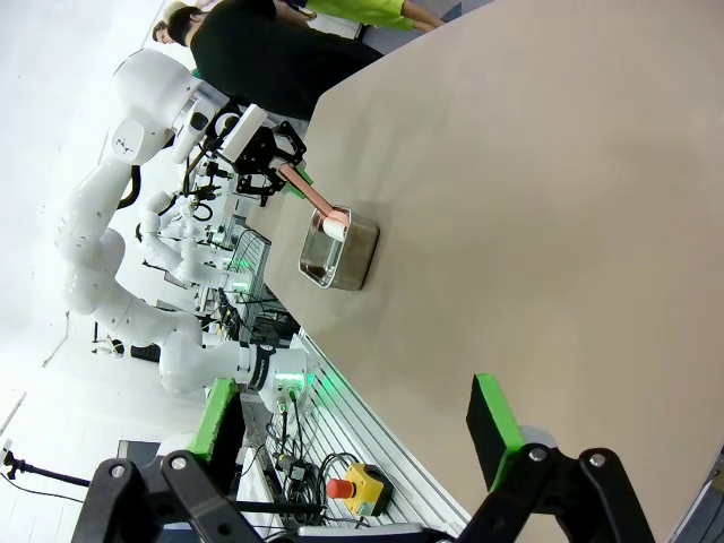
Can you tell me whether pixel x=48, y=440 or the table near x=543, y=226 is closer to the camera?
The table near x=543, y=226
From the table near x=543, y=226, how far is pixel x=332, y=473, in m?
0.748m
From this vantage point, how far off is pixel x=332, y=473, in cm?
86.0cm
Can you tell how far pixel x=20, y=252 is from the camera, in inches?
131.3in
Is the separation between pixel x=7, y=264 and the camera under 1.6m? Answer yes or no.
No
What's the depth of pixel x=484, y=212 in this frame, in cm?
41.9cm
